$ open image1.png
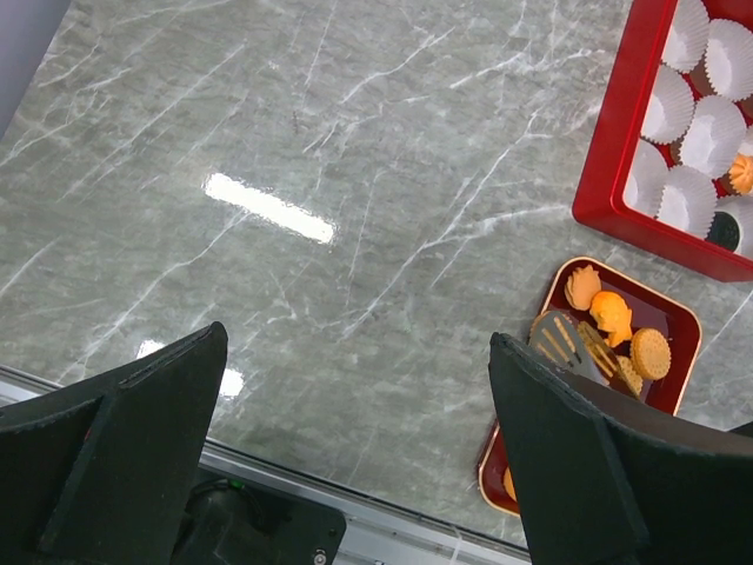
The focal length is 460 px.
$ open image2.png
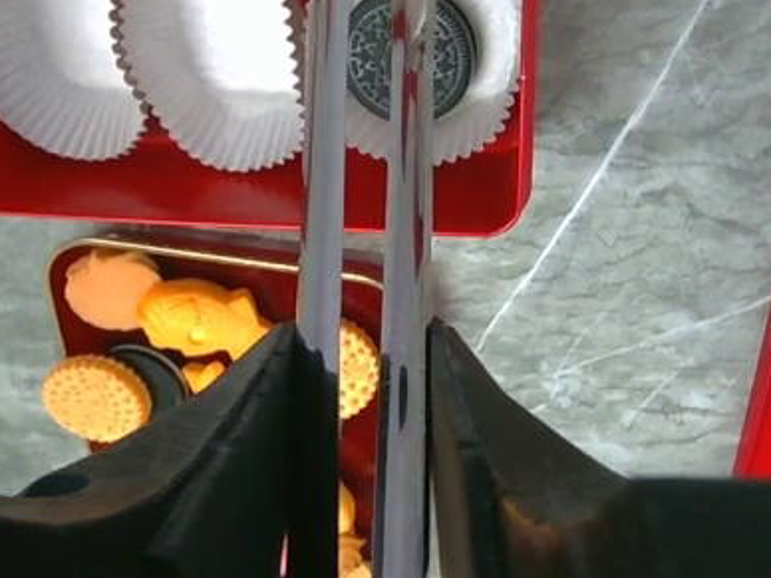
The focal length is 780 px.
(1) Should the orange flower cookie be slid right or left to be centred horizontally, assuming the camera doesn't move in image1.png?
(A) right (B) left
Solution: (B)
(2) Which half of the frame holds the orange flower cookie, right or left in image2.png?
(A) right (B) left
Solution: (B)
